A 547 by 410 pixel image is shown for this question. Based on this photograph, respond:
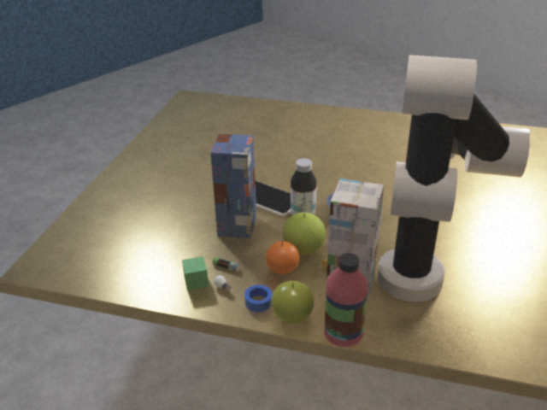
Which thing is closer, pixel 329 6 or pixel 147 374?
pixel 147 374

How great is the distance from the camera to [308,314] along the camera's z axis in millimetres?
988

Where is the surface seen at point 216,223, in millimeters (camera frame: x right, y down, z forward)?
(-110, 36, 1186)

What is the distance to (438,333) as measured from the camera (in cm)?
98.7

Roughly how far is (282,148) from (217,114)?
25.7 centimetres

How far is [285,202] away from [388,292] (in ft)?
1.07

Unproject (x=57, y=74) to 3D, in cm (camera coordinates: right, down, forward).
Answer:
(-115.4, -69.7, 328.3)

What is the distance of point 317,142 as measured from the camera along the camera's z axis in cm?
151.5

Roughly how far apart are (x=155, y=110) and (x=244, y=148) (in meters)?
2.10

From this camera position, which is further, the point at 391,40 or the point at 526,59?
the point at 391,40

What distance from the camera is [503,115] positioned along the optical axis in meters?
3.01

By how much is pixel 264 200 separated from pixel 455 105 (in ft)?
1.73

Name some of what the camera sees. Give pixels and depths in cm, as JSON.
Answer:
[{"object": "battery", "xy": [226, 264], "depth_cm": 111.6}, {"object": "box", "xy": [355, 225], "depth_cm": 96.3}]

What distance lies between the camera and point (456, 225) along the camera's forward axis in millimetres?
1224

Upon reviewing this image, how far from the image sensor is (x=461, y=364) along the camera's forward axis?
0.93 meters

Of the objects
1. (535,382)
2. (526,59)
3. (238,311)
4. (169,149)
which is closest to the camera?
(535,382)

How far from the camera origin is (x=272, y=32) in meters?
4.06

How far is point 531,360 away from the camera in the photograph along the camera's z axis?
0.94m
